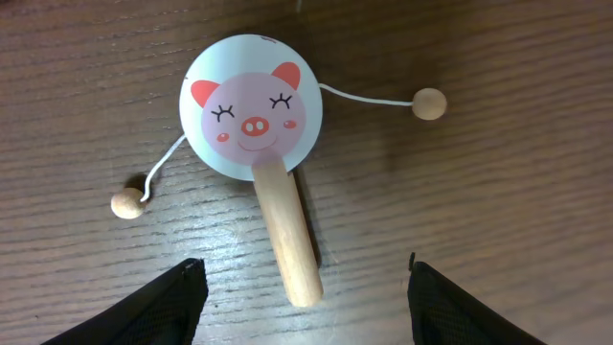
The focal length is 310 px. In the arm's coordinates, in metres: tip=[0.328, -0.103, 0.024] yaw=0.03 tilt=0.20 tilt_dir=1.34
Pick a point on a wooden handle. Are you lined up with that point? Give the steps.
Wooden handle: pixel (275, 185)
Spot straight below the gripper: (300, 250)
Error right in the picture ≈ -0.009 m
Error up in the picture ≈ 0.025 m
Picture right, in the arm's axes = (cos(yaw), sin(yaw)) = (cos(0.03), sin(0.03)) = (1.000, 0.030)
Picture up, in the arm's axes = (-sin(yaw), cos(yaw)) = (-0.030, 1.000)
Move = error right × picture right + error up × picture up = -0.009 × (1.000, 0.030) + 0.025 × (-0.030, 1.000) = (-0.010, 0.025) m
Target = tip + move = (0.328, -0.103) + (-0.010, 0.025) = (0.318, -0.078) m
Length of the move = √((-0.010)² + 0.025²) = 0.027 m
Lined up (within 0.02 m)? 0.027 ≥ 0.02, so no
